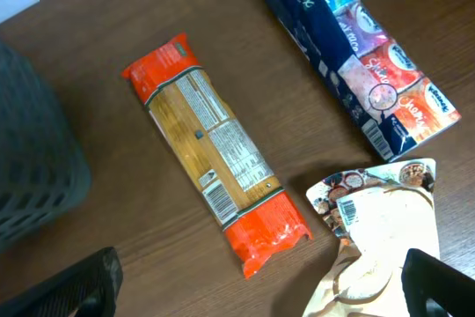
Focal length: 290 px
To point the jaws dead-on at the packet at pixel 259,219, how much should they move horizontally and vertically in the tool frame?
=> 0.1 inches to the left, 4.5 inches down
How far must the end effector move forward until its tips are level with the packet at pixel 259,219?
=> 7.0 inches
